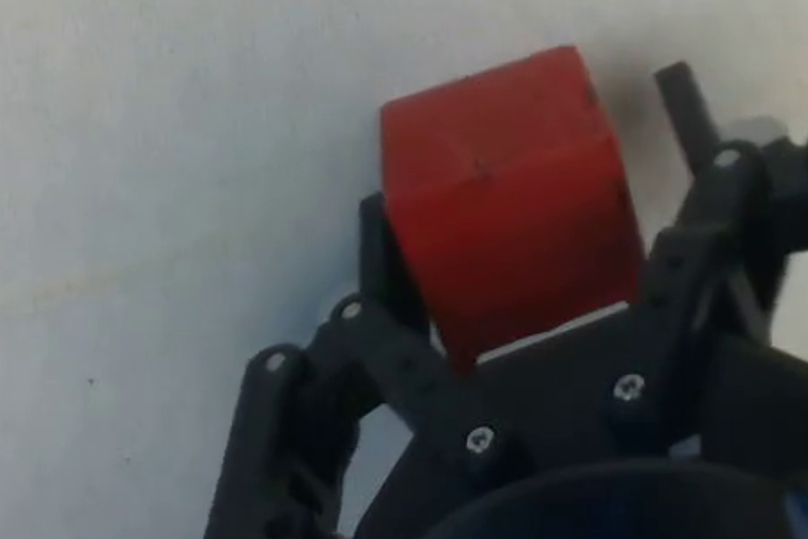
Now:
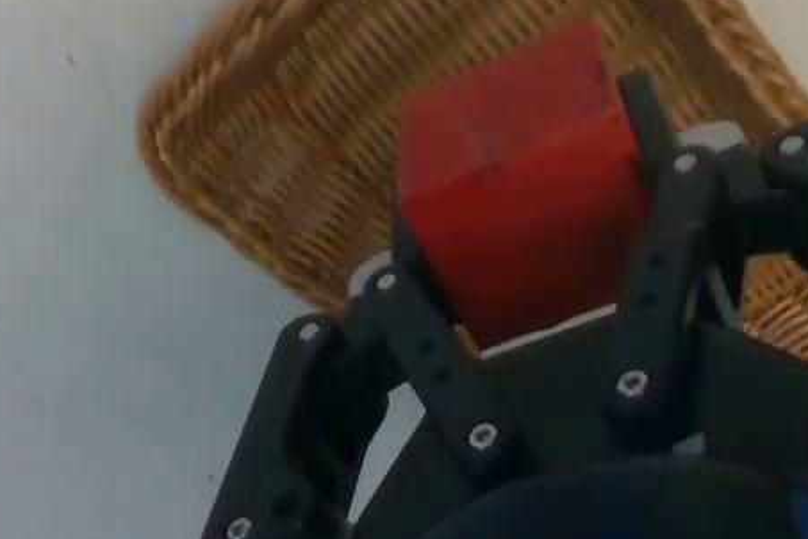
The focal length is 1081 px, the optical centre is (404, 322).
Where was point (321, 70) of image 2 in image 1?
out of view
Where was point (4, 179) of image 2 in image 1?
out of view
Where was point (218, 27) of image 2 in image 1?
out of view
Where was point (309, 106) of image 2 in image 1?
out of view
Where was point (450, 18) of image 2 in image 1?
out of view
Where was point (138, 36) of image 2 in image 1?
out of view
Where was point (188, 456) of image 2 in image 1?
out of view
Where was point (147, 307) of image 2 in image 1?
out of view
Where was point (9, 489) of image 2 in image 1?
out of view
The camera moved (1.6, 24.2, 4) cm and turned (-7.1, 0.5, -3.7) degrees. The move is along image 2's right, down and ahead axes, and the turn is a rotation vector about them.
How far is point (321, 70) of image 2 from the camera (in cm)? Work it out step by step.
Same point in image 1: out of view, so can't triangulate
Estimated depth ≈ 40.6 cm
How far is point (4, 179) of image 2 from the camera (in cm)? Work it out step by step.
Same point in image 1: out of view, so can't triangulate
Estimated depth ≈ 45.6 cm
